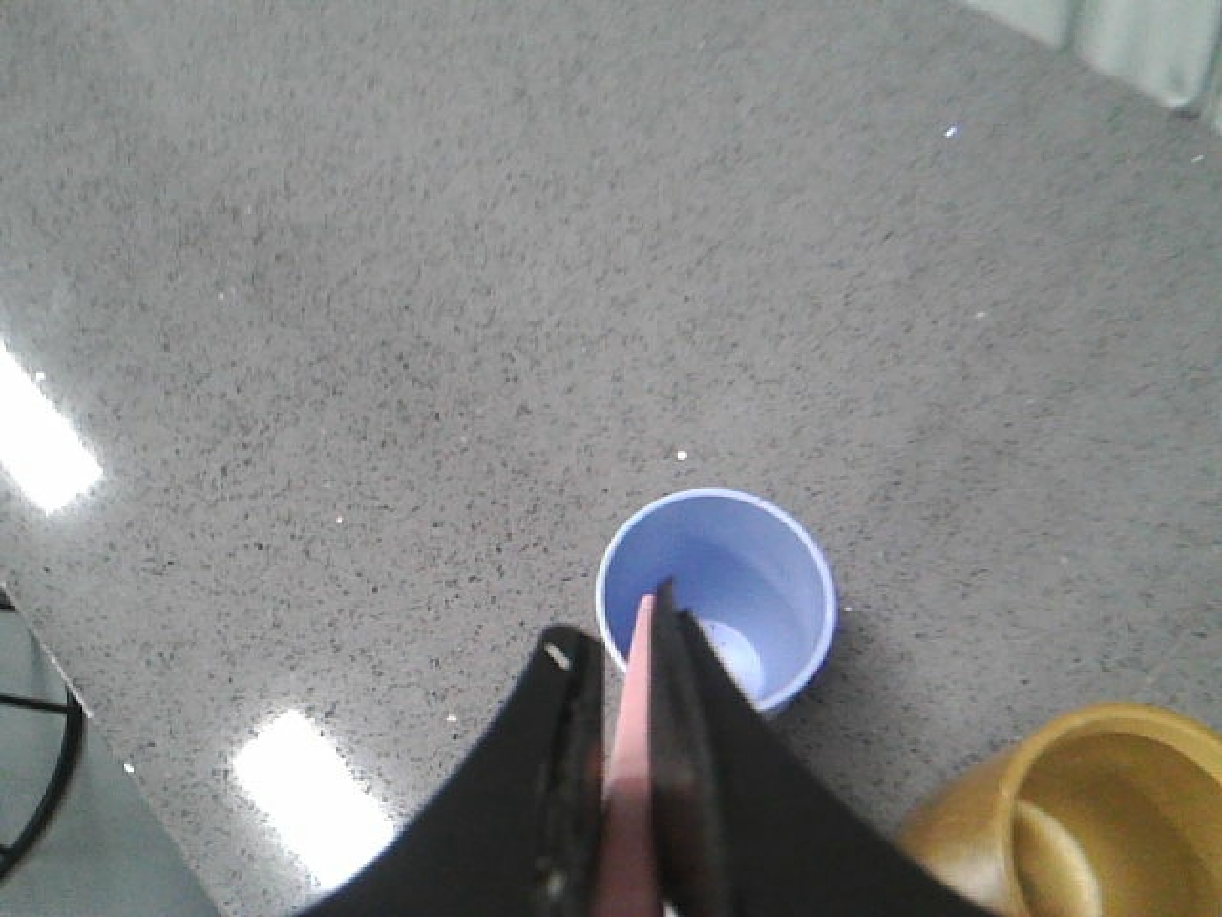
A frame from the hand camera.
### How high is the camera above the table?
404 mm

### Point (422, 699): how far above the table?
0 mm

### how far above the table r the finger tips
287 mm

